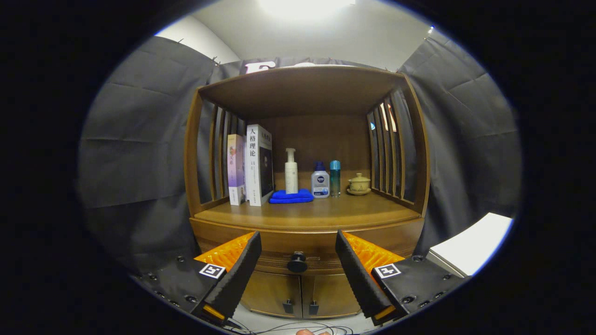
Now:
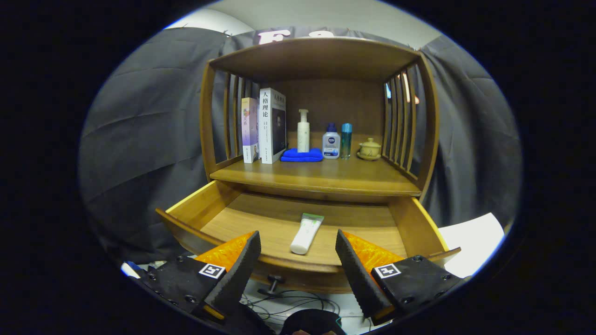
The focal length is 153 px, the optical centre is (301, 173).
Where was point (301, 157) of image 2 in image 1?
[290, 199]
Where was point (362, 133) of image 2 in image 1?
[350, 169]
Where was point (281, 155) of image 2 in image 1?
[269, 197]
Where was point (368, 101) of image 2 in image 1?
[352, 136]
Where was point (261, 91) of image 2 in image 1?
[249, 127]
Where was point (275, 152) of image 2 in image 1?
[264, 194]
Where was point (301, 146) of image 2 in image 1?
[290, 187]
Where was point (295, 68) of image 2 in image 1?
[281, 104]
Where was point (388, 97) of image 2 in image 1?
[372, 128]
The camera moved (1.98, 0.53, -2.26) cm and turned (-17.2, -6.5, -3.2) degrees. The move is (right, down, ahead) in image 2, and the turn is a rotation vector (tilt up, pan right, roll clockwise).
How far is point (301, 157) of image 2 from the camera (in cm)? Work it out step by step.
Match in image 1: (290, 199)
Lens distortion: small
Corrected for the turn = (290, 199) rotated by (17.2, 6.5, 3.2) degrees = (307, 153)
Shift in x = 307 - 301 = 6 px, too small to triangulate
Estimated depth ≈ 48.0 cm
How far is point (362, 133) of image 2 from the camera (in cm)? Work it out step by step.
Match in image 1: (350, 169)
Lens distortion: too large to triangulate
Estimated depth ≈ 56.9 cm
